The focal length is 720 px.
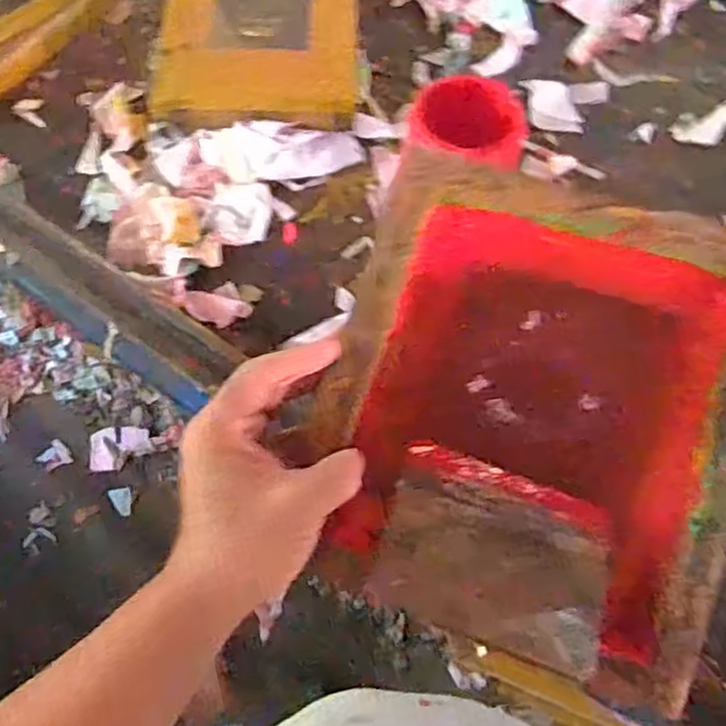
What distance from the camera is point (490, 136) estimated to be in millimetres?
585

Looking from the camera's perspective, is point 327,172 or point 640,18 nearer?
point 327,172

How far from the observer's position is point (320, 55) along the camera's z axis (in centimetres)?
72.6

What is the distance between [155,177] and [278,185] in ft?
0.437

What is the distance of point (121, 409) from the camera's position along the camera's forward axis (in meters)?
1.666

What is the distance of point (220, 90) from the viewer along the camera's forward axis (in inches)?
28.78

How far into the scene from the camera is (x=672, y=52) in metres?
0.867

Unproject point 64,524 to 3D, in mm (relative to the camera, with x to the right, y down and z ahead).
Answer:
(-678, 364, 1603)

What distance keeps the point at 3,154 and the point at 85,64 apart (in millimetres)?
146

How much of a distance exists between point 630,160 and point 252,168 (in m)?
0.407

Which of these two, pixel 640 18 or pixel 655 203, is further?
pixel 640 18

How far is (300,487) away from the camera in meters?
0.393

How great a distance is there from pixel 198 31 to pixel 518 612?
0.681 metres

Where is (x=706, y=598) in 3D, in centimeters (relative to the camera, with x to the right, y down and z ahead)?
(17.5, 12.0, 40.3)

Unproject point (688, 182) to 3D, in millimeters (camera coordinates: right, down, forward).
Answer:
(349, -197, 808)

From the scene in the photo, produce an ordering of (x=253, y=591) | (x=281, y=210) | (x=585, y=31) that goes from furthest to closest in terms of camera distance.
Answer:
(x=585, y=31)
(x=281, y=210)
(x=253, y=591)

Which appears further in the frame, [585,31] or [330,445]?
[585,31]

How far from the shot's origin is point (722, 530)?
0.401 meters

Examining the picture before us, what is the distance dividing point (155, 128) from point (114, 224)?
0.125 meters

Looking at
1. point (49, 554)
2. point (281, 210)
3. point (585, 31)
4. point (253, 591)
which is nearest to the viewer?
point (253, 591)

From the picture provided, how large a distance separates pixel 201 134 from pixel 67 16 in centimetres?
23.5

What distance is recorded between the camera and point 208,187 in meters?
0.734

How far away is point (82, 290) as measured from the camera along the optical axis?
0.685 m
